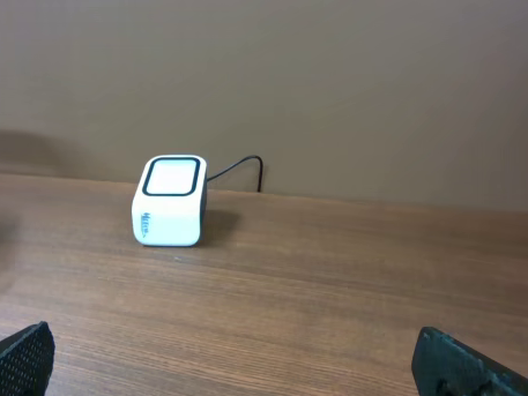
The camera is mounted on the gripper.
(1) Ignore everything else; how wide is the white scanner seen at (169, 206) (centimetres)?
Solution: That'd be about 9.4 centimetres.
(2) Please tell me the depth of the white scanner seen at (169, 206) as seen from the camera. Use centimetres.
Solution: Close to 47.7 centimetres.
